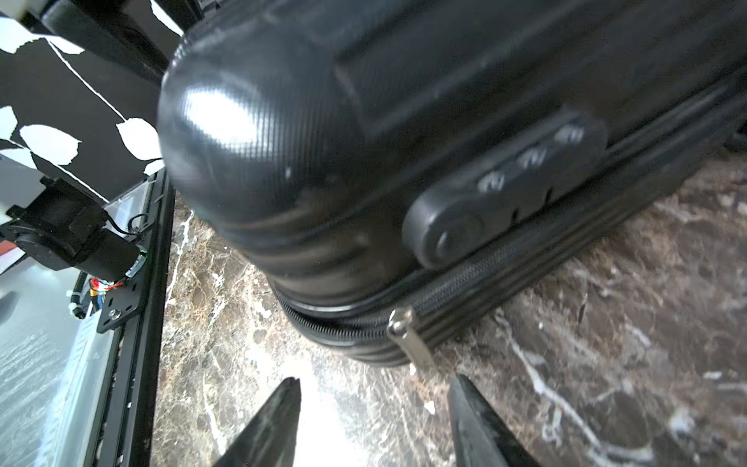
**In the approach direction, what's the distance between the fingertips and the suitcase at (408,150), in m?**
Roughly 0.021 m

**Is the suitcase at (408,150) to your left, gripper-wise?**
No

